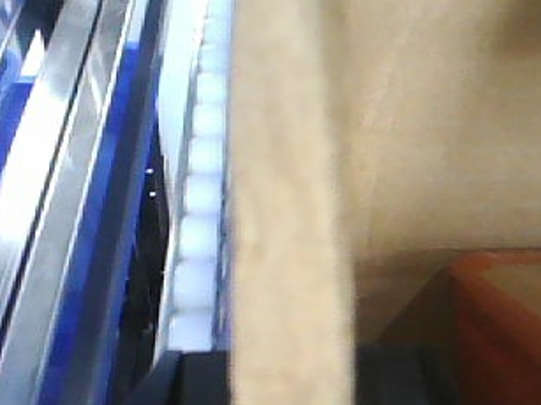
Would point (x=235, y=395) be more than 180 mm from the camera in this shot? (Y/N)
N
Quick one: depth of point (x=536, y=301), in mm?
~212 mm
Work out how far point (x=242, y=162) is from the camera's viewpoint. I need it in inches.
~3.0 in
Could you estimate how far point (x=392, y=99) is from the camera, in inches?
~10.3 in
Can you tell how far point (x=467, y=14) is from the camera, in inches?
~10.1 in
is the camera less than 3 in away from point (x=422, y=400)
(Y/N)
N
